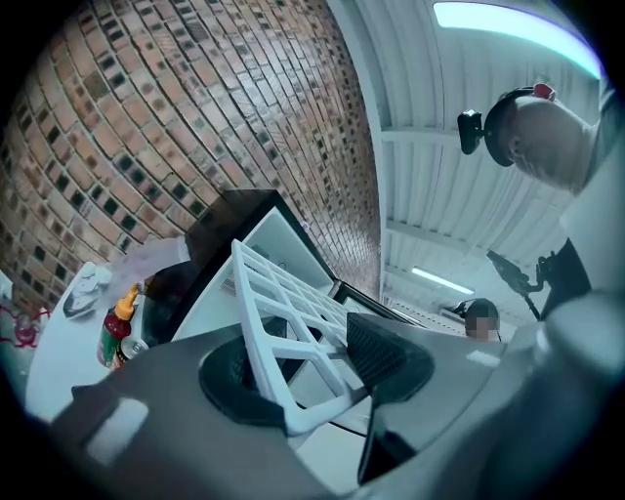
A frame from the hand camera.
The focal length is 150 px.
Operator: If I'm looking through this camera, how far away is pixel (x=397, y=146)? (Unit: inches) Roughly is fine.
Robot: 54 in
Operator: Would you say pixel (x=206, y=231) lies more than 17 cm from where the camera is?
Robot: yep
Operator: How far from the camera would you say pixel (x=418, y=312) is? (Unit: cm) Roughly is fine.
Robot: 453 cm
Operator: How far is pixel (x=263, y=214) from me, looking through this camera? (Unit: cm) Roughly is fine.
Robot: 25 cm
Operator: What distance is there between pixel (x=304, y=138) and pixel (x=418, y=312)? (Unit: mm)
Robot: 6258 mm
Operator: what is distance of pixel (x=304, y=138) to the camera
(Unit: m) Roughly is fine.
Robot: 0.62 m
